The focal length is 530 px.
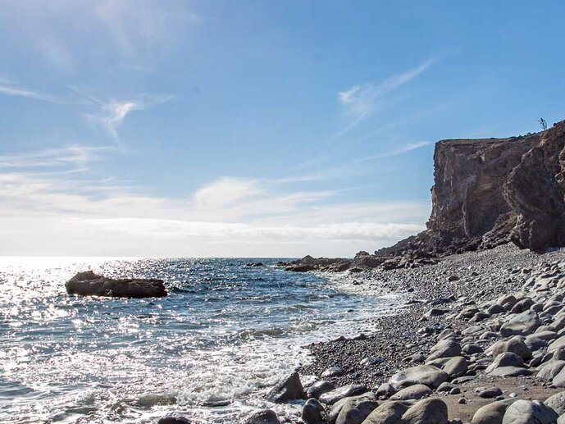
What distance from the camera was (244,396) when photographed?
321 inches

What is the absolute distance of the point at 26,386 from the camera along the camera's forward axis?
374 inches

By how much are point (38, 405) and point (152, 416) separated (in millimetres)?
1885

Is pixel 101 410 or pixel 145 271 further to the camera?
pixel 145 271

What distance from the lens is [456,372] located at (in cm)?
756

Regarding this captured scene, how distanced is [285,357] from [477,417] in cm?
701

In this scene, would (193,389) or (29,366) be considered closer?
(193,389)

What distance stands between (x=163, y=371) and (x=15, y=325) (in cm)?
1163

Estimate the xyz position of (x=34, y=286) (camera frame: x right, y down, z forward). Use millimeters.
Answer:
(-19736, 6385, 47712)

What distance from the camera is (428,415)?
16.4 feet

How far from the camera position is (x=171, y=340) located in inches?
569

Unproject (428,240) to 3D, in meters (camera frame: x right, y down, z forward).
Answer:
(19.14, 3.79, 66.56)

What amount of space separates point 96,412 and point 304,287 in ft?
97.9

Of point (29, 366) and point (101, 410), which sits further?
point (29, 366)

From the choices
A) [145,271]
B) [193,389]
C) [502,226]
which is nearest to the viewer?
[193,389]

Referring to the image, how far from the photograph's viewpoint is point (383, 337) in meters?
12.9

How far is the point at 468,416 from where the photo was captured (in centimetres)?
535

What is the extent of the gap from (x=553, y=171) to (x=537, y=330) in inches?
1023

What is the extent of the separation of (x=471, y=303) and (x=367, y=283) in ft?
67.4

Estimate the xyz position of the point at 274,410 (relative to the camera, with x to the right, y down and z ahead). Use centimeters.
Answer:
(-8, 268, 706)

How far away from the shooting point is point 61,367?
11.1 metres

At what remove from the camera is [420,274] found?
36486mm

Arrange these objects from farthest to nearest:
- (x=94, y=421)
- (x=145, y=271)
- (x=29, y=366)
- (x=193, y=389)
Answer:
(x=145, y=271) → (x=29, y=366) → (x=193, y=389) → (x=94, y=421)
